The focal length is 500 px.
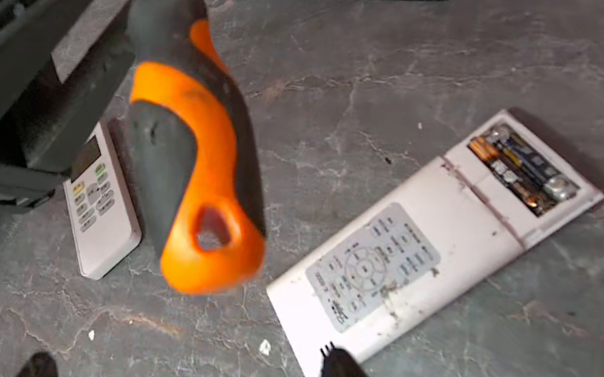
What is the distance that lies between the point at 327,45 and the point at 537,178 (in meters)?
0.155

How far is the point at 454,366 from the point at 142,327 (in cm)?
19.2

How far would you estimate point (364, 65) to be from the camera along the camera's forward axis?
339 millimetres

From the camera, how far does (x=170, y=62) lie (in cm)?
9.4

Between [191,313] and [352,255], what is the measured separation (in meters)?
0.117

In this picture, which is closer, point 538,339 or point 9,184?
point 9,184

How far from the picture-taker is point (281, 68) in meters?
0.369

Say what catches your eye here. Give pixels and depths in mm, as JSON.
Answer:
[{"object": "remote control", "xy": [400, 265], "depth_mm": 269}, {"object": "screwdriver", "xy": [190, 119], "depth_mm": 89}]

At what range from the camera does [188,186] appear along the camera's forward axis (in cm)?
8.7

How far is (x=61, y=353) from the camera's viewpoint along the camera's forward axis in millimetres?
367

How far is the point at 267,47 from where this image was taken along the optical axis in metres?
0.382

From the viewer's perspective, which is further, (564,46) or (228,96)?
(564,46)

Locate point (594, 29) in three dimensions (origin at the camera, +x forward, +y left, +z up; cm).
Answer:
(28.6, -14.4, 7.9)

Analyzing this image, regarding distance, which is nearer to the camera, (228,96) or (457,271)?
(228,96)

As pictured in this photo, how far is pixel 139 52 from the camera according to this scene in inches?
3.92

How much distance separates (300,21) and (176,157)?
312 mm

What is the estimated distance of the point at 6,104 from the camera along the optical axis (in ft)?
0.335

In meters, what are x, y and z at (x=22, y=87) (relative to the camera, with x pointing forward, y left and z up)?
(0.103, 0.064, 0.021)
